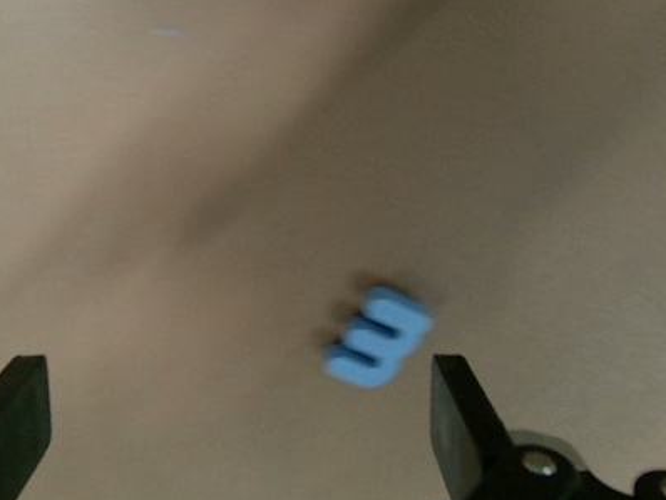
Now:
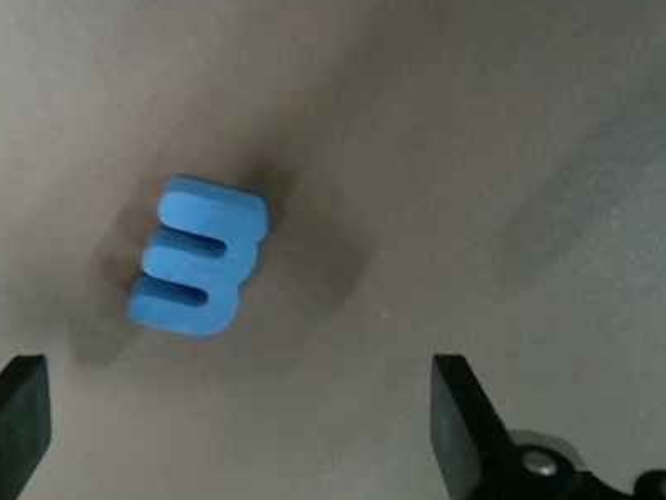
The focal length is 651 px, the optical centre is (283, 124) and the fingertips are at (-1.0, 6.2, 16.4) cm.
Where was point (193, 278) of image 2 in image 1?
[373, 351]
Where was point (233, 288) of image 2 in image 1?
[396, 359]
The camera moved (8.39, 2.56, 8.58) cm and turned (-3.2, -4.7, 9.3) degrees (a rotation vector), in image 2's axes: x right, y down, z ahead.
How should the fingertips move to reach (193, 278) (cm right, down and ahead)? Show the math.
Same point in image 1: (373, 351)
Lens distortion: small
With the camera's turn undone = (373, 351) rotated by (3.2, 4.7, -9.3) degrees = (459, 293)
Disparity in x = 459 - 193 = 266 px
Pixels from centre = 459 - 283 = 176 px
Depth = (focal length · move right - pixels from centre · move ahead) / disparity = (651 · 8.39 - 176 · 8.58) / 266 = (5461.89 - 1510.08) / 266 = 3951.81 / 266 = 14.9 cm
Right of the camera = (x - centre x) · depth / focal length = (193 - 283) · 14.9 / 651 = -2.1 cm
Down from the camera = (y - centre y) · depth / focal length = (278 - 124) · 14.9 / 651 = 3.5 cm
From the fingertips = (right, down, depth) - fingertips = (-2.1, 3.5, 14.9) - (-1.0, 6.2, 16.4) = (-1.1, -2.7, -1.5) cm
Between the fingers? no
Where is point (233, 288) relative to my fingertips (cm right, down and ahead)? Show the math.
Same point in image 1: (396, 359)
Lens distortion: small
With the camera's turn undone = (396, 359) rotated by (3.2, 4.7, -9.3) degrees = (483, 297)
Disparity in x = 483 - 233 = 250 px
Pixels from centre = 483 - 283 = 200 px
Depth = (focal length · move right - pixels from centre · move ahead) / disparity = (651 · 8.39 - 200 · 8.58) / 250 = (5461.89 - 1716) / 250 = 3745.89 / 250 = 15.0 cm
Right of the camera = (x - centre x) · depth / focal length = (233 - 283) · 15.0 / 651 = -1.2 cm
Down from the camera = (y - centre y) · depth / focal length = (288 - 124) · 15.0 / 651 = 3.8 cm
From the fingertips = (right, down, depth) - fingertips = (-1.2, 3.8, 15.0) - (-1.0, 6.2, 16.4) = (-0.2, -2.4, -1.4) cm
Between the fingers? no
